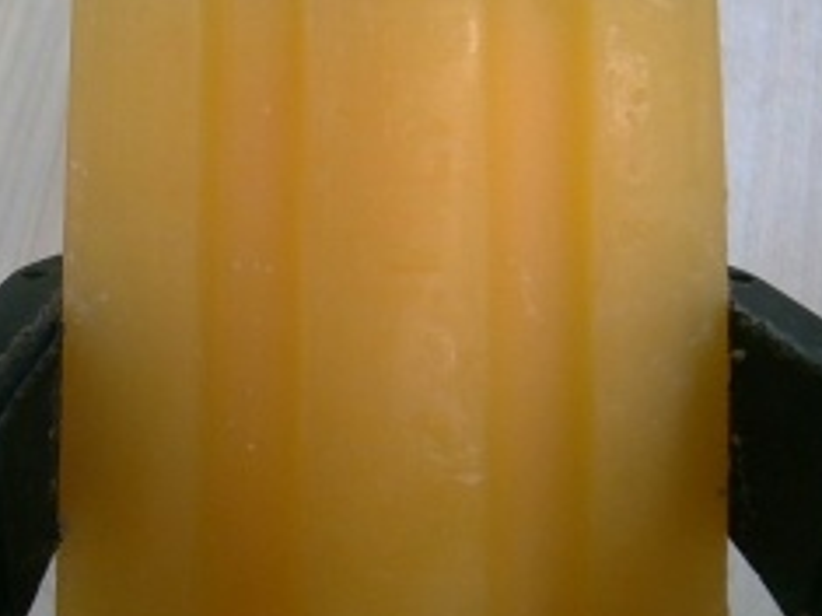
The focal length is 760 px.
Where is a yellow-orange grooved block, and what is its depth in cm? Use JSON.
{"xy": [393, 428], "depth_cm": 7.3}
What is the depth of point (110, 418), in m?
0.077
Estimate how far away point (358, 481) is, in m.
0.074
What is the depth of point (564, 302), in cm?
7.6
